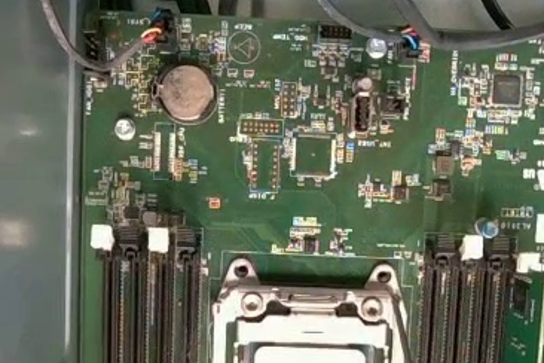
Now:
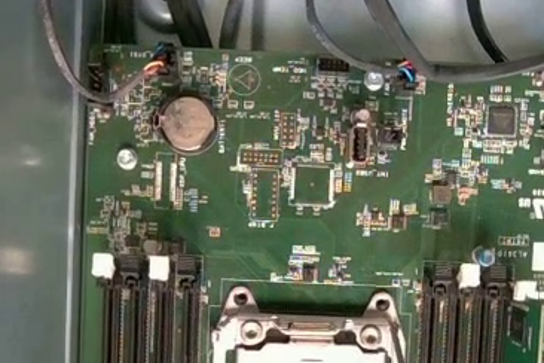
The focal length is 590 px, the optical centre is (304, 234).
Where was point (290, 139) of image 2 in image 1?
[291, 108]
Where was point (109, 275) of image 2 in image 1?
[108, 247]
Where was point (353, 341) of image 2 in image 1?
[354, 313]
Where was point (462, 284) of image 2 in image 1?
[465, 257]
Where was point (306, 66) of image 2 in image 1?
[308, 33]
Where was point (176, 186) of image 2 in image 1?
[175, 157]
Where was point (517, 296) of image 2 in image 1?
[520, 268]
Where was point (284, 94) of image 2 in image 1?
[285, 62]
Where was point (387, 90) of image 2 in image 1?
[390, 57]
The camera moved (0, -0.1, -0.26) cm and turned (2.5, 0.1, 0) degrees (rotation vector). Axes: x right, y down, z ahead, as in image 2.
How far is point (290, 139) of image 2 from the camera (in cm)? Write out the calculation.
In image 1: (291, 108)
Lens distortion: small
Without the rotation = (291, 108) rotated by (-2.5, -0.1, 0) degrees = (290, 135)
Shift in y = 135 - 139 = -4 px, too small to triangulate
Estimated depth: about 23.0 cm
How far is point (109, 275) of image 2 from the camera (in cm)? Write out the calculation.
In image 1: (108, 247)
Lens distortion: small
Without the rotation = (108, 247) rotated by (-2.5, -0.1, 0) degrees = (106, 273)
Shift in x = 106 - 109 = -3 px, too small to triangulate
Estimated depth: about 21.5 cm
